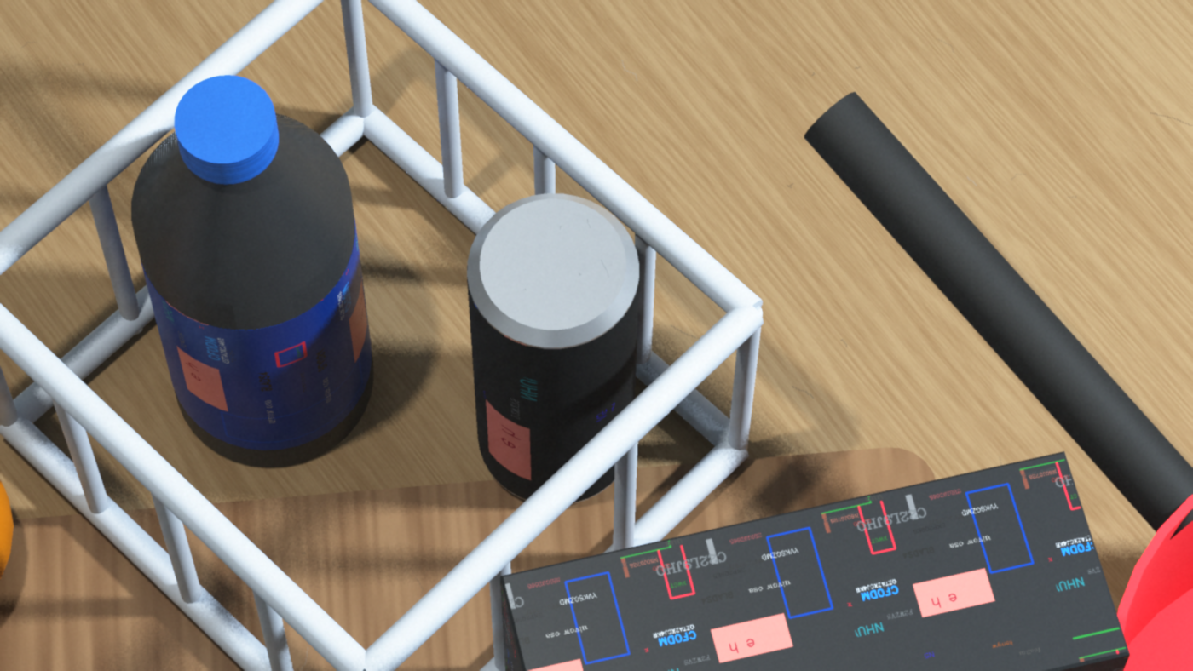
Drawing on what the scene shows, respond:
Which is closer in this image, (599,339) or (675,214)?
(599,339)

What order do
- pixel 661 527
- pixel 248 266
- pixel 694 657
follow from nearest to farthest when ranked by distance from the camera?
1. pixel 694 657
2. pixel 248 266
3. pixel 661 527

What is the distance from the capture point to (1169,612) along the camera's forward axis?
1147mm

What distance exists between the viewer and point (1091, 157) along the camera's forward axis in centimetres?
122.5

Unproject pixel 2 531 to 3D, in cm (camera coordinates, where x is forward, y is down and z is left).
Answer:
(111.6, 6.4, 19.2)

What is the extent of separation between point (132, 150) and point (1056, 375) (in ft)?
0.984

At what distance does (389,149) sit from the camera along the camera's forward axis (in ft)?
3.979

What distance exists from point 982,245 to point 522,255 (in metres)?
0.147

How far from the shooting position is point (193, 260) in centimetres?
105.0

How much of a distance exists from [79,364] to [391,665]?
0.212 meters

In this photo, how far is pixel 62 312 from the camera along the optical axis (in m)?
1.197

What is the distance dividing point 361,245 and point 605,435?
0.625 ft

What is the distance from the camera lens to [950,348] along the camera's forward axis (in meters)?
1.193

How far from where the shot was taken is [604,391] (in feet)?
3.575

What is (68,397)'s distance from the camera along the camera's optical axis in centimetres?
105.5

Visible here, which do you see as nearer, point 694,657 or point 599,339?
point 694,657

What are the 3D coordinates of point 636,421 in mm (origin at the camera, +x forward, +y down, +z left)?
(1052, 26, -12)
